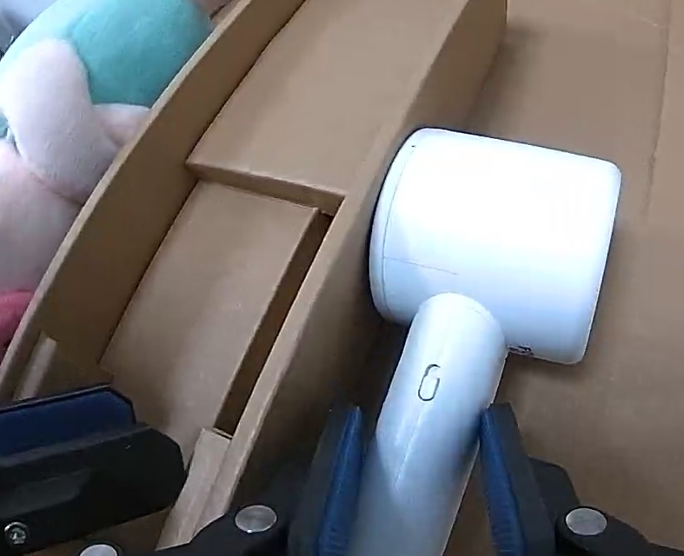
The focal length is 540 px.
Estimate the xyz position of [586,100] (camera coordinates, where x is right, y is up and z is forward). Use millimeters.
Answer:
(91, 68, 180)

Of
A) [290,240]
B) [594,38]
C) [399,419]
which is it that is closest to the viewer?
[399,419]

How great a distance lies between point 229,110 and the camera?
16.5 cm

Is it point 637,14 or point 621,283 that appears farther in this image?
point 637,14

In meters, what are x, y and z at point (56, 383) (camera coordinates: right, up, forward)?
(-0.078, -0.028, 0.129)

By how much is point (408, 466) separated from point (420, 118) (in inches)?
3.43

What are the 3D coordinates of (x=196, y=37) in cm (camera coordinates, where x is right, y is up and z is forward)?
(-5.3, 8.4, 17.1)

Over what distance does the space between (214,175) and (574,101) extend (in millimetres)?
133

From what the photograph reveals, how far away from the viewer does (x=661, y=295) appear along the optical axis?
137 mm

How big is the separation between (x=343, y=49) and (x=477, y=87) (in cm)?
5.6

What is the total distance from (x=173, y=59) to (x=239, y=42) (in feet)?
0.08

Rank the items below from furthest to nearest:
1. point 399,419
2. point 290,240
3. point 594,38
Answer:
point 594,38 → point 290,240 → point 399,419

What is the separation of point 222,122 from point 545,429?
13.2 cm

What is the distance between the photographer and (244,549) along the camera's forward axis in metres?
0.07

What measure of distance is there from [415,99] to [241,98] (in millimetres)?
64

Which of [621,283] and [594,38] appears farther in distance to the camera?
[594,38]

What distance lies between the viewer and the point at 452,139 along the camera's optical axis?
0.13 m

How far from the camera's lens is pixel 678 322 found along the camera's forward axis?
13.1 cm

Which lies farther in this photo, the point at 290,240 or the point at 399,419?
the point at 290,240

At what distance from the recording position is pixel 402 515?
0.10 metres

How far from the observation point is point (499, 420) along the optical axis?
0.10 metres

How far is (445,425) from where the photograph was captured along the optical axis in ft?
0.36

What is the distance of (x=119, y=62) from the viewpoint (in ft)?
0.50
